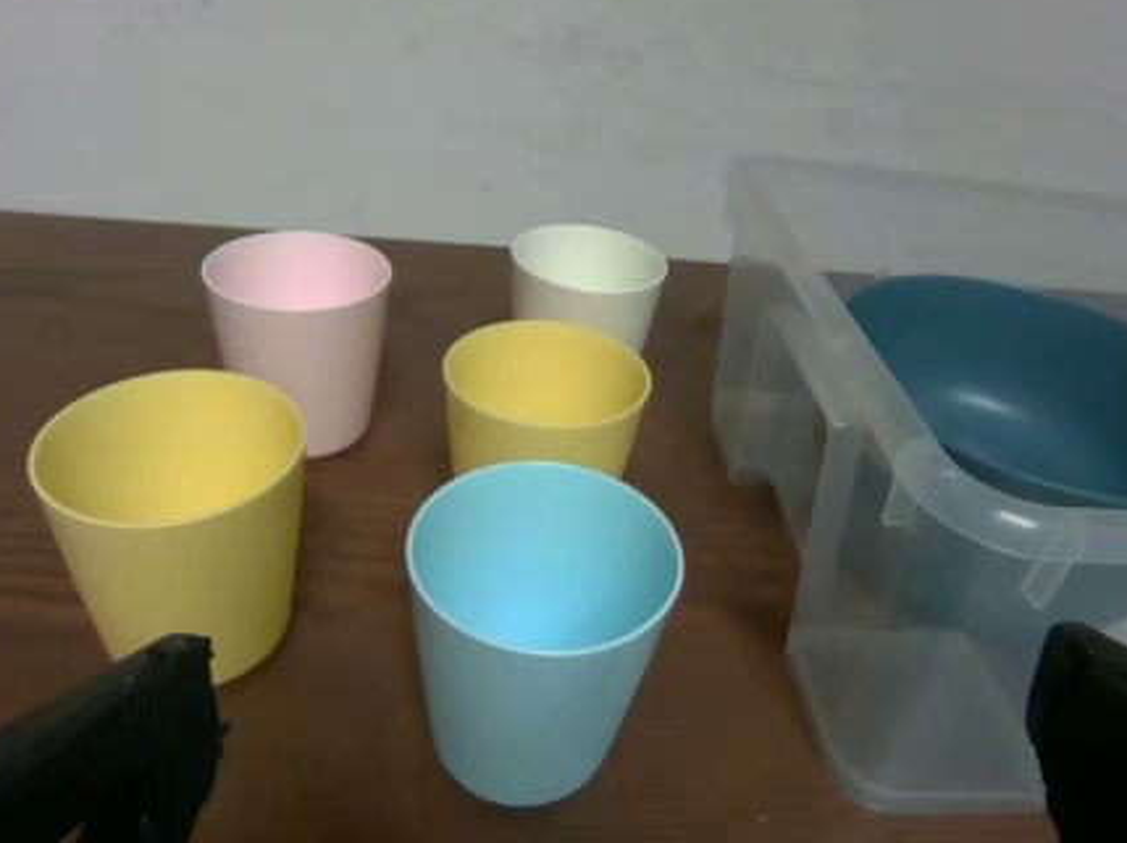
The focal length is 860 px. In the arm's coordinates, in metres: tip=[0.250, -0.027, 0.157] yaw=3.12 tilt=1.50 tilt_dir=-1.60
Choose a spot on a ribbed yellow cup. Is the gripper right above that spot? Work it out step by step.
Ribbed yellow cup: at (166, 460)
Going straight down, the gripper lands: below the picture
Offset right in the picture: about -0.135 m
Offset up in the picture: about 0.170 m
Picture right, in the arm's axes = (cos(yaw), sin(yaw)) = (cos(3.12), sin(3.12)) = (-1.000, 0.022)
Picture up, in the arm's axes = (-sin(yaw), cos(yaw)) = (-0.022, -1.000)
Move = offset right * picture right + offset up * picture up = -0.135 * (-1.000, 0.022) + 0.170 * (-0.022, -1.000) = (0.131, -0.173) m
New position = tip + move = (0.250, -0.027) + (0.131, -0.173) = (0.381, -0.200) m
Length of the move = sqrt(0.131^2 + (-0.173)^2) = 0.217 m
Lined up (within 0.02 m)? 0.217 >= 0.02, so no
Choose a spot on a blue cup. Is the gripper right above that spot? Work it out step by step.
Blue cup: at (545, 552)
Going straight down, the gripper lands: below the picture
Offset right in the picture: about -0.002 m
Offset up in the picture: about 0.143 m
Picture right, in the arm's axes = (cos(yaw), sin(yaw)) = (cos(3.12), sin(3.12)) = (-1.000, 0.022)
Picture up, in the arm's axes = (-sin(yaw), cos(yaw)) = (-0.022, -1.000)
Move = offset right * picture right + offset up * picture up = -0.002 * (-1.000, 0.022) + 0.143 * (-0.022, -1.000) = (-0.001, -0.143) m
New position = tip + move = (0.250, -0.027) + (-0.001, -0.143) = (0.249, -0.170) m
Length of the move = sqrt((-0.001)^2 + (-0.143)^2) = 0.143 m
Lined up (within 0.02 m)? 0.143 >= 0.02, so no
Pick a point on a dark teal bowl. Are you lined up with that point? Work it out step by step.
Dark teal bowl: at (1078, 413)
Going straight down, the gripper lands: below the picture
Offset right in the picture: about 0.238 m
Offset up in the picture: about 0.269 m
Picture right, in the arm's axes = (cos(yaw), sin(yaw)) = (cos(3.12), sin(3.12)) = (-1.000, 0.022)
Picture up, in the arm's axes = (-sin(yaw), cos(yaw)) = (-0.022, -1.000)
Move = offset right * picture right + offset up * picture up = 0.238 * (-1.000, 0.022) + 0.269 * (-0.022, -1.000) = (-0.244, -0.264) m
New position = tip + move = (0.250, -0.027) + (-0.244, -0.264) = (0.006, -0.291) m
Length of the move = sqrt((-0.244)^2 + (-0.264)^2) = 0.359 m
Lined up (within 0.02 m)? 0.359 >= 0.02, so no
